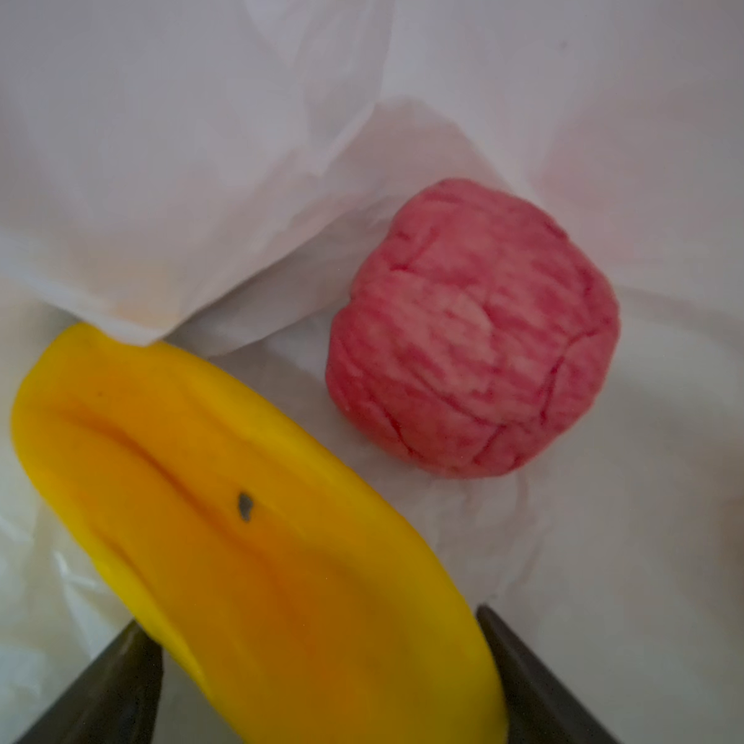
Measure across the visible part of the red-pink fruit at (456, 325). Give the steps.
Actual size ~ 5.9 cm
Edges: (364, 263), (585, 413)
Size in pixels = sqrt((585 - 364)**2 + (413 - 263)**2) = 267 px
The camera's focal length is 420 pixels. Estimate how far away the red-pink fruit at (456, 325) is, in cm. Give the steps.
Depth = focal length * actual size / size in pixels = 420 * 5.9 / 267 = 9.3 cm
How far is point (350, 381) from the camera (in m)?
0.104
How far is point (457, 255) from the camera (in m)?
0.095
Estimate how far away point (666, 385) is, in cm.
14.9
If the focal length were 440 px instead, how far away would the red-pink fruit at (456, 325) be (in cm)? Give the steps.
Depth = focal length * actual size / size in pixels = 440 * 5.9 / 267 = 9.7 cm
